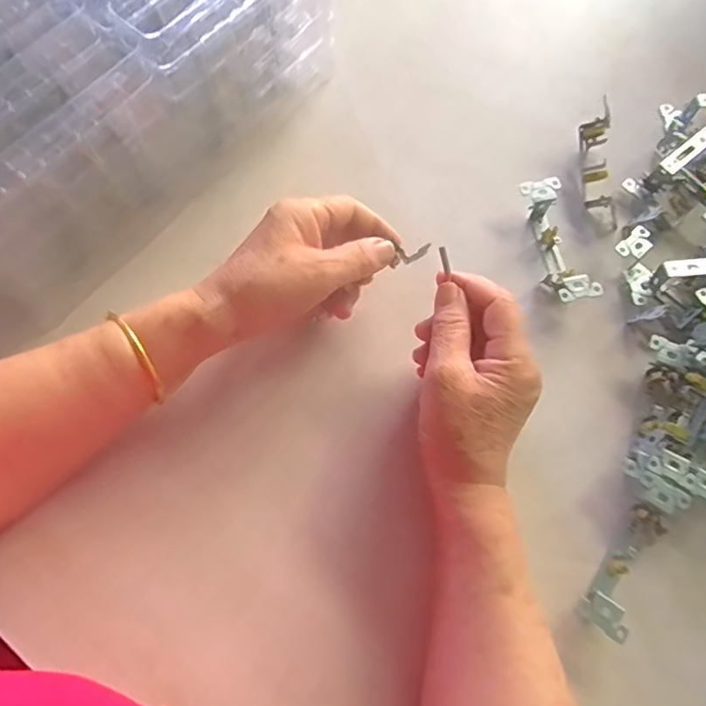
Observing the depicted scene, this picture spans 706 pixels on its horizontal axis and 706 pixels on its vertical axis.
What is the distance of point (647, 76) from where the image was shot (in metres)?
0.529

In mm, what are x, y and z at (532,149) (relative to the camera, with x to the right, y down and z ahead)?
(158, -179, 496)

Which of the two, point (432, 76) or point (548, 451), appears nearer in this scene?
point (548, 451)

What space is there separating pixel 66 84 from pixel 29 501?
0.279 m

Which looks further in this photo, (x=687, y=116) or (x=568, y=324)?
(x=687, y=116)

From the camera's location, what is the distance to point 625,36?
54.8 cm

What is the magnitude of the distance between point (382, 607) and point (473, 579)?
7.3 cm

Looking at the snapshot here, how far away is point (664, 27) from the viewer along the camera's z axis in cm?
55.1

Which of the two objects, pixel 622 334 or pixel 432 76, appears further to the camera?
pixel 432 76

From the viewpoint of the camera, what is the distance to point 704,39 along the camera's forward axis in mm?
541

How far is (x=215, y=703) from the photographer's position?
351 mm

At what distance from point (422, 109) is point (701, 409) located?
0.340 m

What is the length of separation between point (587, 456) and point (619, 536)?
0.056 meters

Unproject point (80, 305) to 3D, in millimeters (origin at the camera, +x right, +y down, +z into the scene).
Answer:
(-214, -37, 442)

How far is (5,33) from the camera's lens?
390mm

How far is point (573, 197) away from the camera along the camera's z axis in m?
0.471

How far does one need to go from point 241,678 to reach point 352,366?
0.217 m

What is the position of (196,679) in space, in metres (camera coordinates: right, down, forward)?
(-0.098, 0.204, 0.353)

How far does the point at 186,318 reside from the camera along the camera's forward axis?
34.3cm

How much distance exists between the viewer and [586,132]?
1.553 feet

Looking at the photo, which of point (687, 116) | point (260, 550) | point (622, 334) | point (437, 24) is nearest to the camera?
point (260, 550)

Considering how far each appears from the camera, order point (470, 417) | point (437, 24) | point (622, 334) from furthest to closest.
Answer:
1. point (437, 24)
2. point (622, 334)
3. point (470, 417)

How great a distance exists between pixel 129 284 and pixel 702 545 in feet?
1.540
